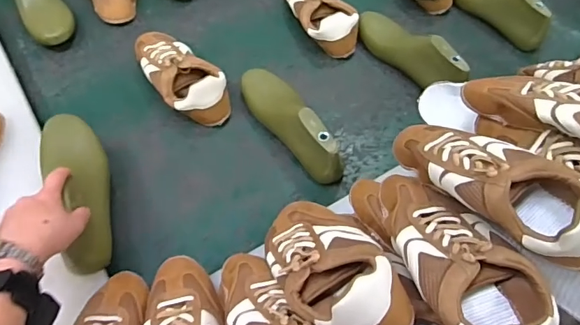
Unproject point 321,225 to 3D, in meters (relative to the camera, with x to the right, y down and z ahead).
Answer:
(0.038, 0.075, 0.527)

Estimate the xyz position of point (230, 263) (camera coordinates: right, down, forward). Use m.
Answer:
(-0.070, 0.121, 0.533)

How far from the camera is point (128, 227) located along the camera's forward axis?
0.661m

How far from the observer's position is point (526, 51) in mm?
850

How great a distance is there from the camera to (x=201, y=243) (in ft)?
2.103

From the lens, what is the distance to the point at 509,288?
1.363 feet

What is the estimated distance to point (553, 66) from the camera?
612 mm

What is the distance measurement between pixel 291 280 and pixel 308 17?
1.796ft

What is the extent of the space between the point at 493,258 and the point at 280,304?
216 millimetres

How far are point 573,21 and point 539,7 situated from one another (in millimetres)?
192

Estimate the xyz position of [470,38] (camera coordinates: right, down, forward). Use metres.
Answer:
(0.351, -0.242, 0.863)

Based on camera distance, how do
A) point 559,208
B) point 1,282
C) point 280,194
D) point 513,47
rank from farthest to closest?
point 513,47, point 280,194, point 559,208, point 1,282

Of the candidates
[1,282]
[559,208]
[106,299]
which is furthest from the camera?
[106,299]

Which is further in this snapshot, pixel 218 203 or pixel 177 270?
pixel 218 203

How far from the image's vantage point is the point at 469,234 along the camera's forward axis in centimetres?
43.8

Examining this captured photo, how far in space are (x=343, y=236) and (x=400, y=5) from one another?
24.23 inches

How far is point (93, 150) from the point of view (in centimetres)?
65.4

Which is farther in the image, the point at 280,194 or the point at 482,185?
the point at 280,194

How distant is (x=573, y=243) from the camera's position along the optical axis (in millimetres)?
365

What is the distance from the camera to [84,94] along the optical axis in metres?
0.804

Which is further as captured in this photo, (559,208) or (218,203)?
(218,203)

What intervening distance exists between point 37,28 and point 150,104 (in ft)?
0.885

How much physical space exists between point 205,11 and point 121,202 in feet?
1.463
